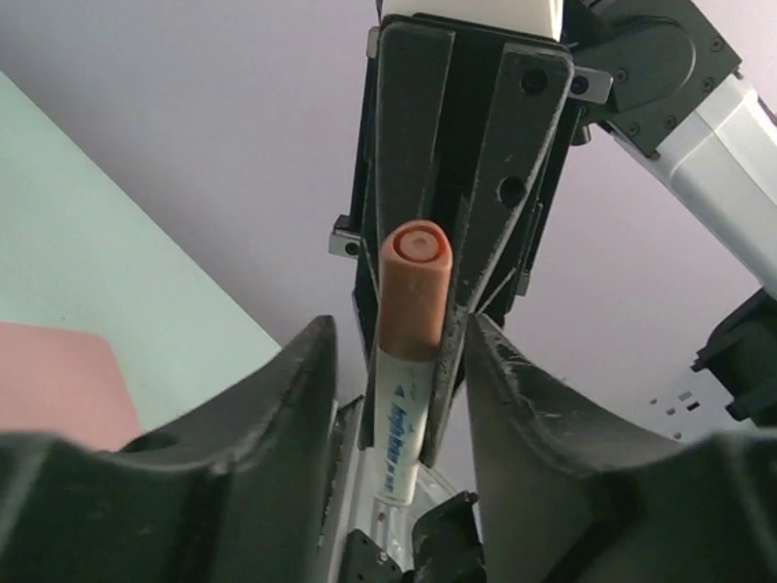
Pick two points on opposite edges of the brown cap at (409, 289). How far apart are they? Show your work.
Real size ≈ 1.2 cm
Edge pixels: (380, 289), (447, 291)
Apparent size = √((447 - 380)² + (291 - 289)²) = 67 px
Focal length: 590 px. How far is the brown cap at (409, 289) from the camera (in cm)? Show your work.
Distance = focal length × real size / apparent size = 590 × 1.2 / 67 = 10.6 cm
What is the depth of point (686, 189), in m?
0.29
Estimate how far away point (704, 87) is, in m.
0.27
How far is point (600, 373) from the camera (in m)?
0.74
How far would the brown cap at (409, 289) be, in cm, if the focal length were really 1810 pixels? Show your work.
Distance = focal length × real size / apparent size = 1810 × 1.2 / 67 = 32.4 cm
